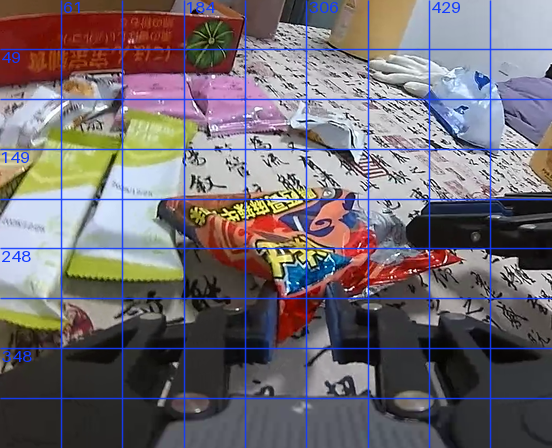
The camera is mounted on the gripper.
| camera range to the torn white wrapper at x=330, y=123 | 32.9 centimeters |
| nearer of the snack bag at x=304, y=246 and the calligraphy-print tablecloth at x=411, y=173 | the snack bag |
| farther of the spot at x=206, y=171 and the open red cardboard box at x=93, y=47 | the open red cardboard box at x=93, y=47 |
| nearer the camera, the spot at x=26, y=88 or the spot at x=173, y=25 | the spot at x=26, y=88 |
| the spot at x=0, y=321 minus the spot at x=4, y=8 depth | -23.7 centimeters |
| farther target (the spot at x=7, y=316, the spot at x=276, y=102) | the spot at x=276, y=102 |
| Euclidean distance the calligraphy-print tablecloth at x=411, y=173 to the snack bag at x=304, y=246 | 22.1 centimeters |
